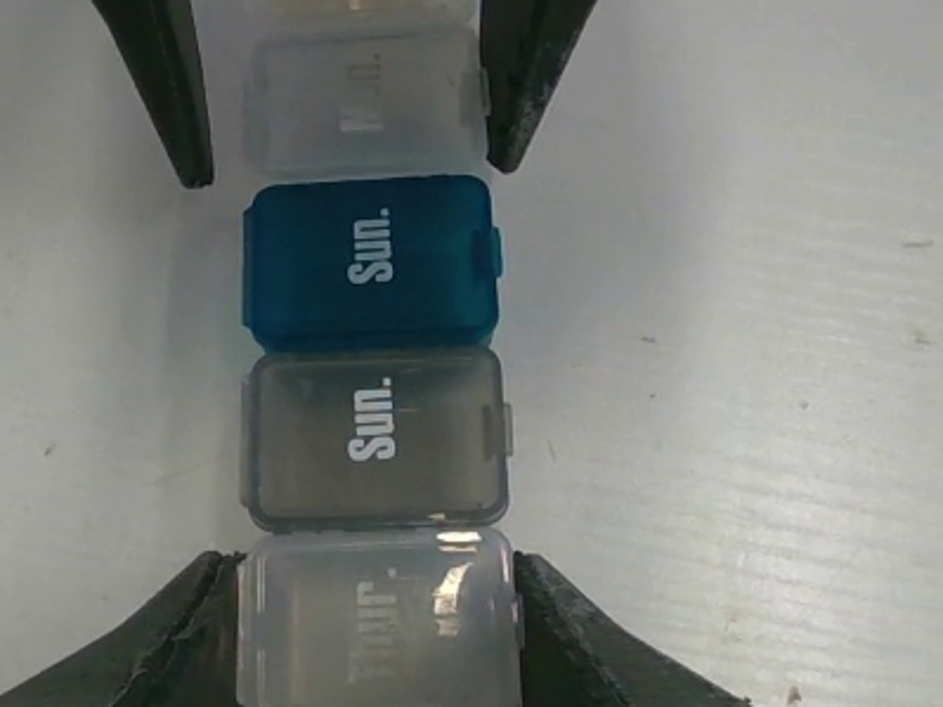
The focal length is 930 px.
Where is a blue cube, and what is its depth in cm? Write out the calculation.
Location: (358, 266)
Edge pixels: (245, 269), (500, 259)
Apparent size = √((500 − 245)² + (269 − 259)²) = 255 px
Real size ≈ 4.0 cm
Depth = focal length × real size / apparent size = 930 × 4.0 / 255 = 14.6 cm
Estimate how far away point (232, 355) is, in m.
0.167
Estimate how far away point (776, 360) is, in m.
0.160
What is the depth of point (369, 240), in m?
0.143
